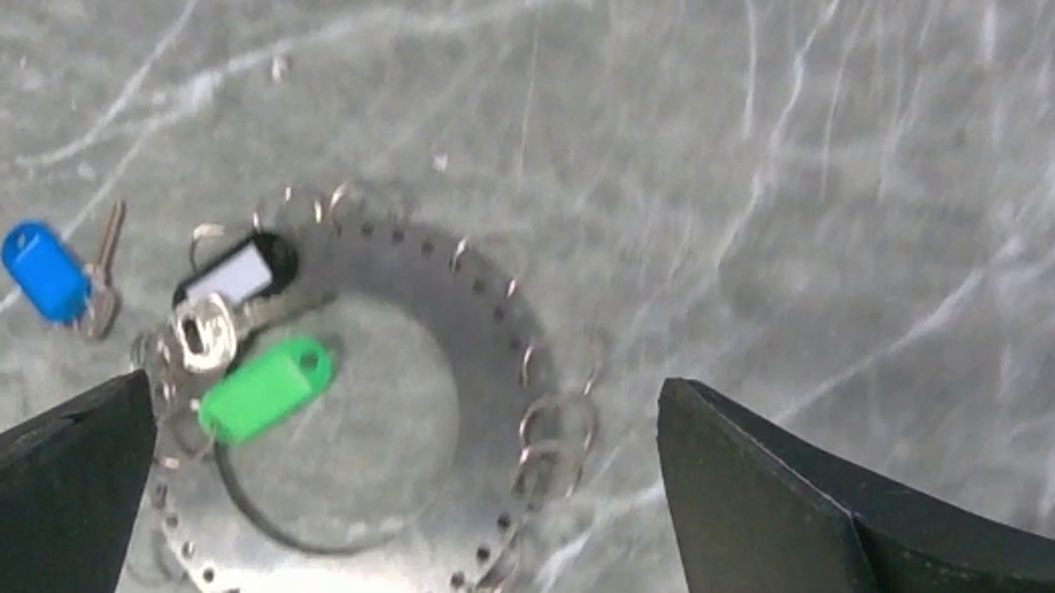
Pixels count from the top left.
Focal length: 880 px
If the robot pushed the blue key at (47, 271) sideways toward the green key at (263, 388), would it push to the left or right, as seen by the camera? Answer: Right.
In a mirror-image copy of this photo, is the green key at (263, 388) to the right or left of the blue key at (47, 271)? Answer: Left.
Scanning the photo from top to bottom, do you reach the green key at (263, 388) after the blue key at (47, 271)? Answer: Yes.
